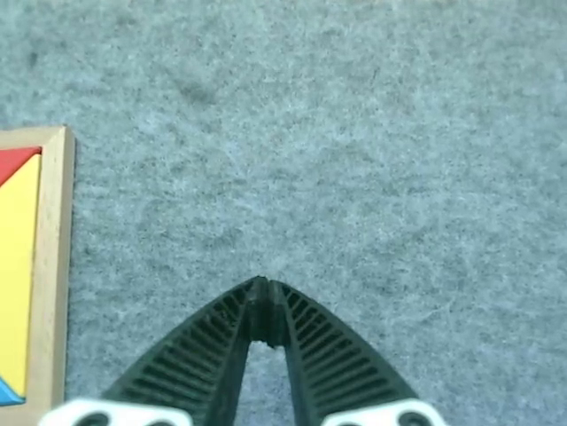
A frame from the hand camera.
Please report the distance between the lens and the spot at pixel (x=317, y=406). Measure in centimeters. 7.8
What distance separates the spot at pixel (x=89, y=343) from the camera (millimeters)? 154
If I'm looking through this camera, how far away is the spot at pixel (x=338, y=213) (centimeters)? 16.7
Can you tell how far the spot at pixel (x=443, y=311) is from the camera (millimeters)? 156
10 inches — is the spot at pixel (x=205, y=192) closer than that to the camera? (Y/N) Y
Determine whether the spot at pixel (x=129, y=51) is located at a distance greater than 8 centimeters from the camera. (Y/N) Y
